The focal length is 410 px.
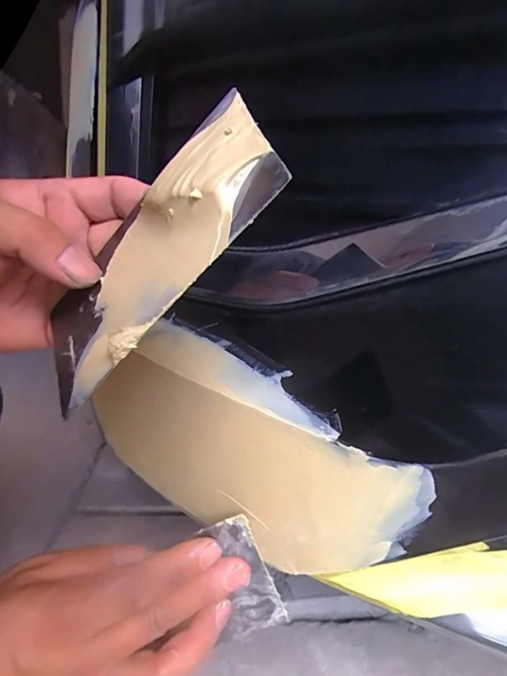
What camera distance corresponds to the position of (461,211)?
20.7 cm

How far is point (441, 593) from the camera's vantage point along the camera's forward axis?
0.20 metres

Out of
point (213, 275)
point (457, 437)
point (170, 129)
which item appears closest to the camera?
point (457, 437)

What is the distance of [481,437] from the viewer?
0.531 feet

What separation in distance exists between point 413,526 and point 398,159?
0.608ft

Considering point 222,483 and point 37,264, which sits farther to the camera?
point 222,483

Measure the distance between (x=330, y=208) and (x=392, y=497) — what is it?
16.5 cm

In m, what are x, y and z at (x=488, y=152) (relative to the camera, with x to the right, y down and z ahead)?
(0.116, -0.092, 0.203)

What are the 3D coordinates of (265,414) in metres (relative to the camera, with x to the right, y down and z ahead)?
(0.006, 0.038, 0.207)

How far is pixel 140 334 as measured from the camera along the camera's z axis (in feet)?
0.49

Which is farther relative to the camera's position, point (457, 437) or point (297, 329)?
point (297, 329)

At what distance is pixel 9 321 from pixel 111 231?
0.07 metres

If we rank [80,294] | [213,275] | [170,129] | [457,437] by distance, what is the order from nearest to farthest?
[457,437], [80,294], [213,275], [170,129]

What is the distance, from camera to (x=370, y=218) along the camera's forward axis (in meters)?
0.24

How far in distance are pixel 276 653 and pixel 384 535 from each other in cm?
46.5

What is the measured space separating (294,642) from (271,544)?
438 mm

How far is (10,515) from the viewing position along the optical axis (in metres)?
0.73

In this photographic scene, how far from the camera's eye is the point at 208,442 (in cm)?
23.8

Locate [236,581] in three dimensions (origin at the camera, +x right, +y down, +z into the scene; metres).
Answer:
(-0.009, 0.134, 0.225)

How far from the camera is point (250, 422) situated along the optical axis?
21.3 centimetres

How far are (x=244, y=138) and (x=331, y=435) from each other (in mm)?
130

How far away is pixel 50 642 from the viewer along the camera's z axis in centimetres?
18.8

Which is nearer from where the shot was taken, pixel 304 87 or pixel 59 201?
pixel 59 201
